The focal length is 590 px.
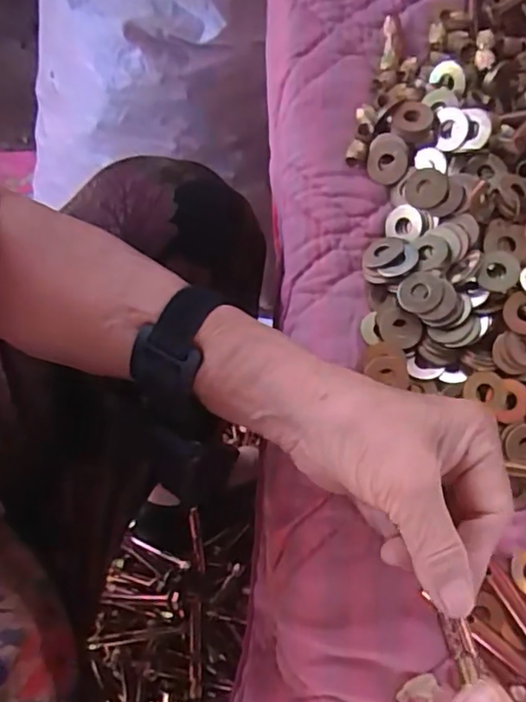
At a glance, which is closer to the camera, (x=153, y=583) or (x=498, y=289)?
(x=498, y=289)

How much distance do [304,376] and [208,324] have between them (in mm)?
55

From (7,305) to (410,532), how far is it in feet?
0.773

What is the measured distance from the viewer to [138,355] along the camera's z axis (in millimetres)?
293

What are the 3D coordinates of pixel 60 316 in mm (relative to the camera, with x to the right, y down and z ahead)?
(-103, -17, 310)

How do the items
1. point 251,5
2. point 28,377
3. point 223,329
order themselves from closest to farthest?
point 223,329
point 28,377
point 251,5

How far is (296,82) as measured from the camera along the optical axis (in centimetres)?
39.0

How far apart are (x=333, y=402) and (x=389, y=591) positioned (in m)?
0.122

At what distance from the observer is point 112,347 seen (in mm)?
308

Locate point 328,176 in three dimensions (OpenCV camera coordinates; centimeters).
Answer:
(4.1, -10.6, 36.8)

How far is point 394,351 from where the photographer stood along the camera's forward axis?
329mm

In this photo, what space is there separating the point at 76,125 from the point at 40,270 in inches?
18.65

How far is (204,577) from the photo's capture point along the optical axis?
0.684m

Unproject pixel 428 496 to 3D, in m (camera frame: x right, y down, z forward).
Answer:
(0.064, 0.056, 0.219)

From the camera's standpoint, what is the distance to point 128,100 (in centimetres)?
65.6

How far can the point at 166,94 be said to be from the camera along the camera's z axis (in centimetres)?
64.1

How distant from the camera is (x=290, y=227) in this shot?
370 millimetres

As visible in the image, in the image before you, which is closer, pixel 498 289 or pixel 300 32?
pixel 498 289

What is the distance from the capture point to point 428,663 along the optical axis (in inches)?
11.35

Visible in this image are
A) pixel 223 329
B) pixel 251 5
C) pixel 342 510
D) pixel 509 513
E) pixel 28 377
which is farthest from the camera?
pixel 251 5

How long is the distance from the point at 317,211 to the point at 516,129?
13.1 cm

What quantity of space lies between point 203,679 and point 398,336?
0.491m

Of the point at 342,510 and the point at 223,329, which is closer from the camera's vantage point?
the point at 223,329
